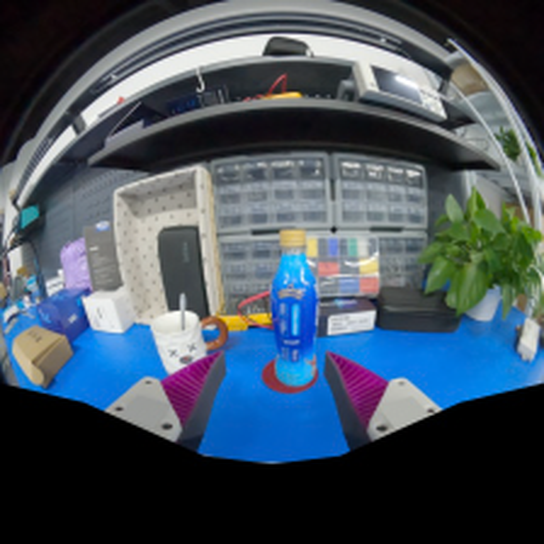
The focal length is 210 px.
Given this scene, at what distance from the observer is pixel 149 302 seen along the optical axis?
0.527 metres

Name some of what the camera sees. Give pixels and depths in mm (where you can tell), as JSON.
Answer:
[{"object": "green potted plant", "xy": [484, 256]}, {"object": "blue tabletop", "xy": [268, 418], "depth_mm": 223}, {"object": "white cup", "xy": [178, 338], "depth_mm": 267}, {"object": "tan panel", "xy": [139, 246], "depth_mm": 490}, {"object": "round red coaster", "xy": [287, 389], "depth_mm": 272}, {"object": "small white box", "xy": [108, 312], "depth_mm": 402}]

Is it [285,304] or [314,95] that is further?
[314,95]

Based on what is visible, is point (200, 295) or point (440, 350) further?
point (200, 295)

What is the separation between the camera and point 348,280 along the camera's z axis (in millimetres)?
441

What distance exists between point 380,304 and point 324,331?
5.16 inches

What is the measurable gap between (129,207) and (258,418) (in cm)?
54.3

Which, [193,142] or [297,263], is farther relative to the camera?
[193,142]

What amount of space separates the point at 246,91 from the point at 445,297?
2.395 ft

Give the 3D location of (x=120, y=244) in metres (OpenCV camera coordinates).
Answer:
(-0.375, -0.065, 0.416)

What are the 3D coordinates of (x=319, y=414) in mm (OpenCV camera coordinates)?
(60, 185, 224)

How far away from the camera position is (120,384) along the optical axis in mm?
249

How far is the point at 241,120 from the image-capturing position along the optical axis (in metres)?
0.331

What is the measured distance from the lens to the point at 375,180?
17.17 inches

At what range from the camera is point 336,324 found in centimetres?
39.4

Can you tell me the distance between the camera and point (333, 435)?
18.5 cm

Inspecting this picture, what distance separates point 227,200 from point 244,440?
1.535 feet

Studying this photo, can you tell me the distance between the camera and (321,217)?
46.6 cm
